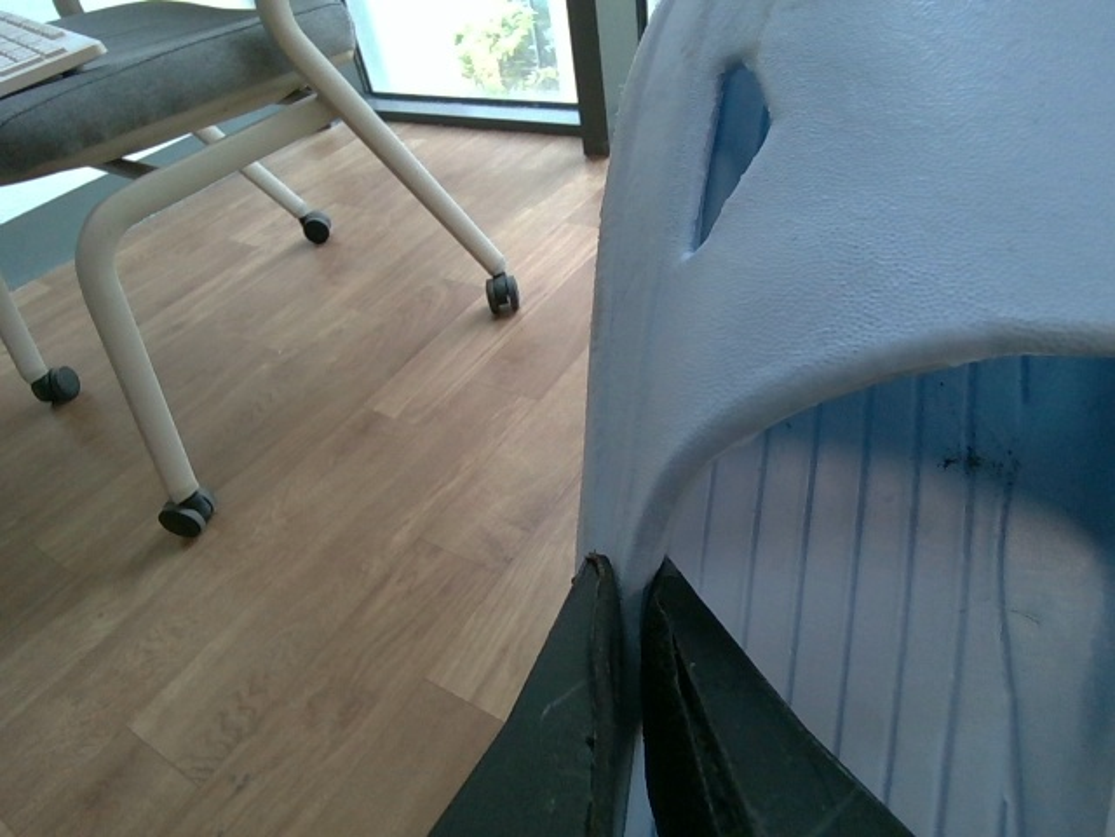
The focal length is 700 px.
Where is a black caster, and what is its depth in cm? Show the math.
Pixel: (183, 518)
Edge pixels: (174, 534), (200, 489)
Span in pixels = √((200 − 174)² + (534 − 489)²) = 52 px
Actual span ≈ 6.2 cm
Depth = focal length × actual span ÷ span in pixels = 700 × 6.2 ÷ 52 = 83.5 cm
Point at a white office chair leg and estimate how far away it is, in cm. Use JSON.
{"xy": [53, 384], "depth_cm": 106.0}
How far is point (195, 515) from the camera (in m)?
0.80
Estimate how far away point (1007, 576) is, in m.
0.15
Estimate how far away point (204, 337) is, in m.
1.16
